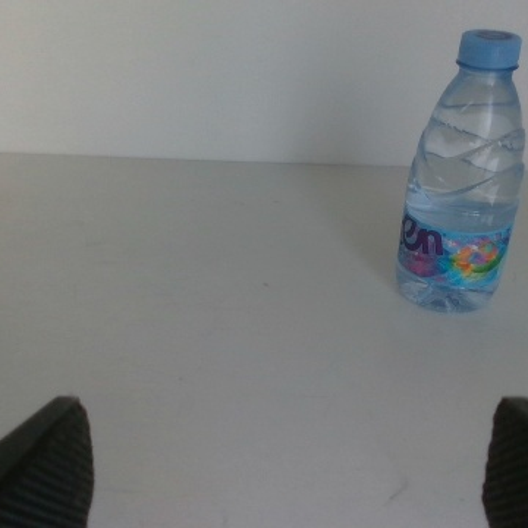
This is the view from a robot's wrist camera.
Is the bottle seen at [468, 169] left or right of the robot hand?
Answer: right
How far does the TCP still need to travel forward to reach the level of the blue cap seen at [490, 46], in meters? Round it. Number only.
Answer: 0.26
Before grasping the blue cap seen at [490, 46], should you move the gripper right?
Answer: yes
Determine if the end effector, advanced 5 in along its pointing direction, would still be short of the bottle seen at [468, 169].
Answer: yes
